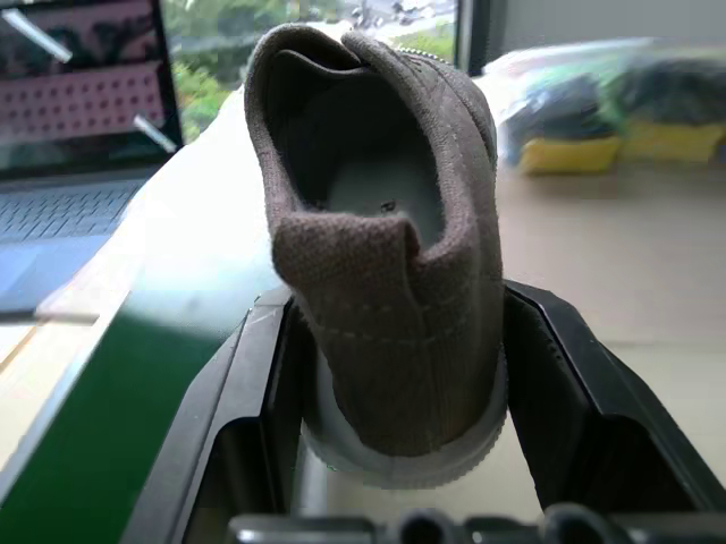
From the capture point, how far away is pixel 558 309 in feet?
0.251

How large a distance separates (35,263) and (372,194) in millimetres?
488

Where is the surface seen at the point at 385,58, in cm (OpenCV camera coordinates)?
(0.4, -3.6, 7.5)

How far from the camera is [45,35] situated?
0.528m

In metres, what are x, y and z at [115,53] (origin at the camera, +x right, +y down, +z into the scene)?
(-0.298, -0.265, 0.533)

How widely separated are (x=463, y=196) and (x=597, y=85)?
34.1cm

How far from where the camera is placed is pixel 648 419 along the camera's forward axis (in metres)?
0.060

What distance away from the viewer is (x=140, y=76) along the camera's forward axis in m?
0.540

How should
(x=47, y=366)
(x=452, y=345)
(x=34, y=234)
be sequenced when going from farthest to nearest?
(x=34, y=234)
(x=47, y=366)
(x=452, y=345)

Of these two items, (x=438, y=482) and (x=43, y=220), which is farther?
(x=43, y=220)

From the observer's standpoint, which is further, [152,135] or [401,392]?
[152,135]

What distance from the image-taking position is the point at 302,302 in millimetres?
61

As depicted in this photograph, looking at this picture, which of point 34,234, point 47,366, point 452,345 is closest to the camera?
point 452,345

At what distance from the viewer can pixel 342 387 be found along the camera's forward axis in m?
0.069

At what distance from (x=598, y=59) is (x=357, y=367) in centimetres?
40.6

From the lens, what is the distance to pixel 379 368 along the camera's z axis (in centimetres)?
6.4

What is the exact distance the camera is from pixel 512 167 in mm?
353

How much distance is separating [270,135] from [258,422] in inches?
1.86

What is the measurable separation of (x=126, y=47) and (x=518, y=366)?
620 millimetres

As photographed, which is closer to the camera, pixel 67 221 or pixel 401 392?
pixel 401 392

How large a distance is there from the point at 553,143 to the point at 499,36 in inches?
15.82

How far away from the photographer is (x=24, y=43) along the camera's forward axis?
53.2 centimetres

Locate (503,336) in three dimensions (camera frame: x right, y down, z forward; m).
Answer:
(0.027, 0.012, 0.086)
